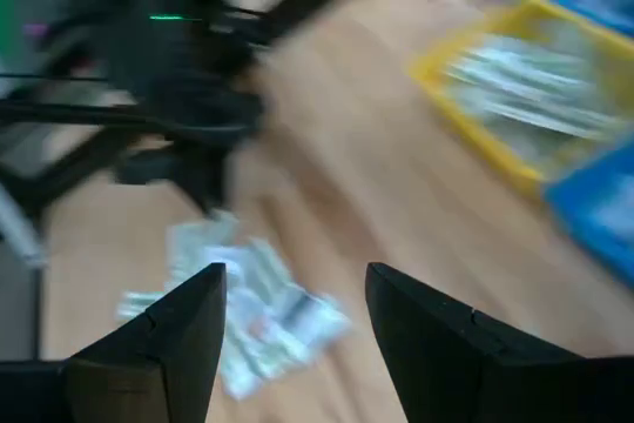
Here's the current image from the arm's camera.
Prompt: In this picture, the blue bin at pixel (575, 195) is left of the gripper or right?
Response: Right.

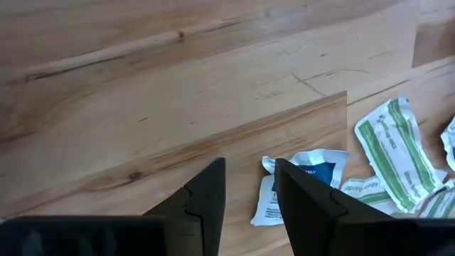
Prompt: In this picture, the white packet at pixel (387, 134) is left of the gripper or right?
Response: Right.

